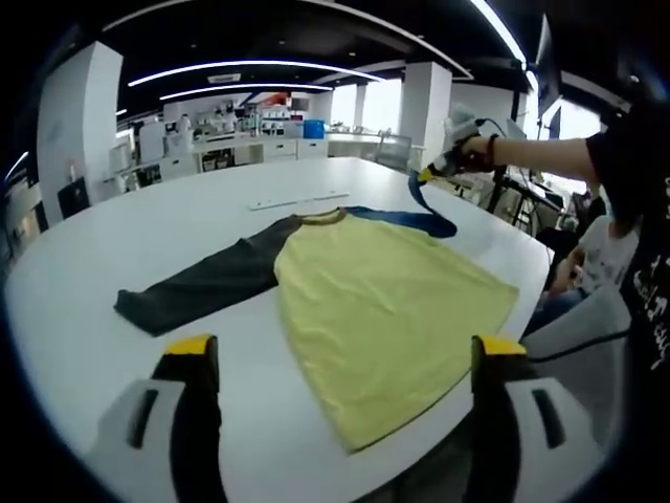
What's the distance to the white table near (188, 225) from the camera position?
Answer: Around 43.2 cm.
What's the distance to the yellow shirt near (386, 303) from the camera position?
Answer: Around 28.8 cm.
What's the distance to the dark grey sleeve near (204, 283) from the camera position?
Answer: Around 28.0 cm.
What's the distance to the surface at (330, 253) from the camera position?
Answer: Around 37.4 cm.
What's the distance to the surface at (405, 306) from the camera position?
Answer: Around 28.6 cm.
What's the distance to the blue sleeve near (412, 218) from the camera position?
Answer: Around 52.4 cm.
